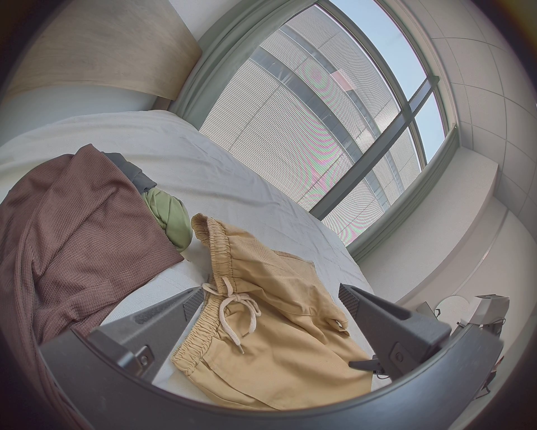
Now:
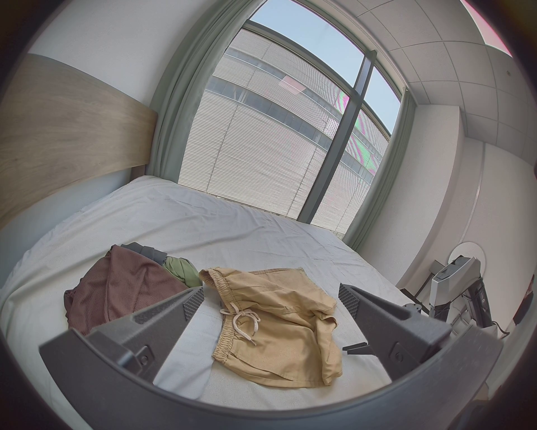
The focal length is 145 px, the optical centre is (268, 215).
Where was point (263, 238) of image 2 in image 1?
[277, 215]
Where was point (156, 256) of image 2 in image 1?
[139, 180]
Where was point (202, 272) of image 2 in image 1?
[197, 218]
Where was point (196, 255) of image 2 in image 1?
[195, 202]
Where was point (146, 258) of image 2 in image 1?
[122, 175]
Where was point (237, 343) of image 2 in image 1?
[217, 345]
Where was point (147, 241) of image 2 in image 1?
[139, 164]
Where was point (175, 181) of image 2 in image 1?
[197, 128]
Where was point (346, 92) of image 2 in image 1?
[400, 104]
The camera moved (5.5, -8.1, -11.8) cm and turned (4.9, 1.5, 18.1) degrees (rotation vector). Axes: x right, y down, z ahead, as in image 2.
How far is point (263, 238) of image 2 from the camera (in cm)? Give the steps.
In image 1: (277, 215)
Lens distortion: small
With the camera's turn undone = (277, 215) rotated by (-4.9, -1.5, -18.1) degrees = (275, 225)
Parallax in y = 225 - 238 = -13 px
Pixels from centre = 225 - 215 = 10 px
Depth = (focal length * move down - pixels from centre * move ahead) / parallax = (145 * (-8.1) - 10 * (-11.8)) / (-13) = (-1174.5 - (-118)) / (-13) = -1056.5 / (-13) = 81.3 cm
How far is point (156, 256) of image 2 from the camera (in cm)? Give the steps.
In image 1: (139, 180)
Lens distortion: too large to triangulate
Estimated depth ~ 30.9 cm
